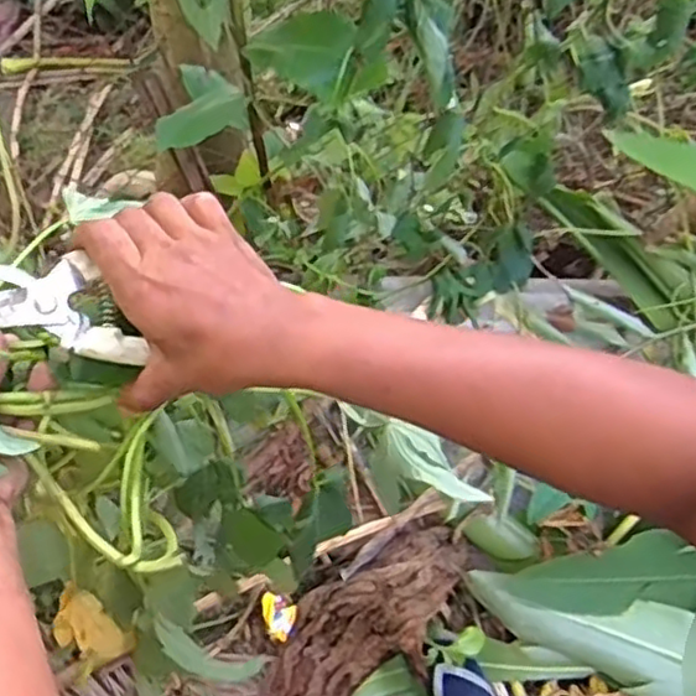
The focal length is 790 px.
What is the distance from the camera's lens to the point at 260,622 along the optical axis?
1236 millimetres

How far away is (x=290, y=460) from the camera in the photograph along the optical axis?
1.262 m

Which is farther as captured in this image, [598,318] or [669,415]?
[598,318]

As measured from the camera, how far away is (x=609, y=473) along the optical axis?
1.138 ft

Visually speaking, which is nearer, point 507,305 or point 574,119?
point 507,305

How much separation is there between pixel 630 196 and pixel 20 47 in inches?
70.66

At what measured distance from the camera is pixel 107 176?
2032mm

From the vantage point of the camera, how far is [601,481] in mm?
351

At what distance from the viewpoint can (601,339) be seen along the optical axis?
1.238 metres

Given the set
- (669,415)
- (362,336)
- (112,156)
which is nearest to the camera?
(669,415)

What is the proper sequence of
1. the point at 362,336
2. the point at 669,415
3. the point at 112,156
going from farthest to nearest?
the point at 112,156 > the point at 362,336 > the point at 669,415

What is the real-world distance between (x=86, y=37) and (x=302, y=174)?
1.428 m

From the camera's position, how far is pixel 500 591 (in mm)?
1227

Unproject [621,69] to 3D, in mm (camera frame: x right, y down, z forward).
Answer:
(312, -319, 916)

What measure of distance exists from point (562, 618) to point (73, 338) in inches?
40.36

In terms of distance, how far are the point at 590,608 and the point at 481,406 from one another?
974 mm

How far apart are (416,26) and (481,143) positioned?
1.498ft

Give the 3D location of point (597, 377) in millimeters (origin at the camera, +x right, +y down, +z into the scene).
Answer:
(110, 13, 351)

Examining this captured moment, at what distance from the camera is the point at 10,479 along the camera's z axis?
405 mm

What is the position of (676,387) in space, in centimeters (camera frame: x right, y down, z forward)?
(14.2, 1.7, 34.6)

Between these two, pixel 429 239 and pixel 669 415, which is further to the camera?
pixel 429 239

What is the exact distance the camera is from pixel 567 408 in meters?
0.349

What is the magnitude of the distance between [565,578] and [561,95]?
2.399 ft
